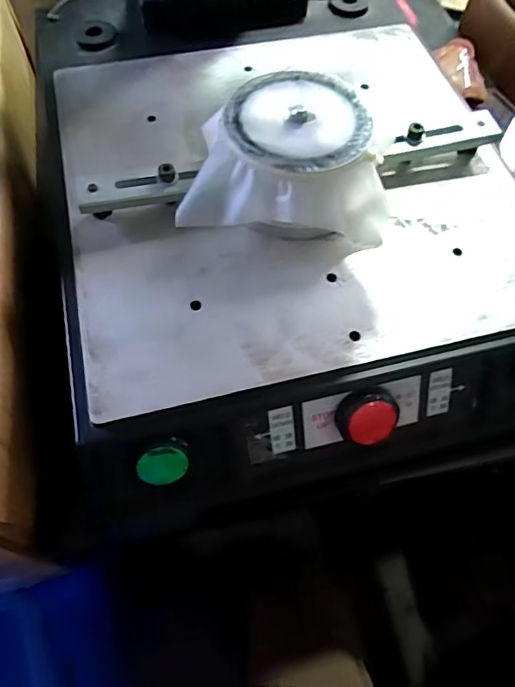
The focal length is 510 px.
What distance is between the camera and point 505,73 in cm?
63.8

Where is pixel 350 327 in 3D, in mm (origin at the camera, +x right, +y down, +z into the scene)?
(64, -11, 348)

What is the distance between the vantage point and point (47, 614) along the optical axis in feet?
1.75

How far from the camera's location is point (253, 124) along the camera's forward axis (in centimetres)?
36.1

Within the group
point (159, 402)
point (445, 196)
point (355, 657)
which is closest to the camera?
point (159, 402)

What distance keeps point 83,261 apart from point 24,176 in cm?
19.3

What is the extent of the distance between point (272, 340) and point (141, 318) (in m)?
0.09

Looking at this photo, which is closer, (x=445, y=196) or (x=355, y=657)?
(x=445, y=196)

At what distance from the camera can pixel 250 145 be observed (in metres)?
0.35

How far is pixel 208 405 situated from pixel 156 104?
291 mm

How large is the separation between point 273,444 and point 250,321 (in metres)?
0.09

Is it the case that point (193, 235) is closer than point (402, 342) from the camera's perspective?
No

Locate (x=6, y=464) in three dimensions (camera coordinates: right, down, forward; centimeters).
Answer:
(-17.0, 8.2, 34.2)

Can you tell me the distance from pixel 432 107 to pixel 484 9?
0.32 m

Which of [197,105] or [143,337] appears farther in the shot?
[197,105]

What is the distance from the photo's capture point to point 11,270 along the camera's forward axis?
41.1cm

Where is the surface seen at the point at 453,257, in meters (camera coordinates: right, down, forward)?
(0.147, -0.065, 0.381)

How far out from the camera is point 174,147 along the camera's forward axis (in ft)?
1.41

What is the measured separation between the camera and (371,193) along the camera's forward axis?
36.9cm

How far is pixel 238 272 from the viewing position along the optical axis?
367 millimetres

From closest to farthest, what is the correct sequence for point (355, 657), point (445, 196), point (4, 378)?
1. point (4, 378)
2. point (445, 196)
3. point (355, 657)

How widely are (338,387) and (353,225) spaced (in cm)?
12.1

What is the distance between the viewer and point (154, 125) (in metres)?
0.44
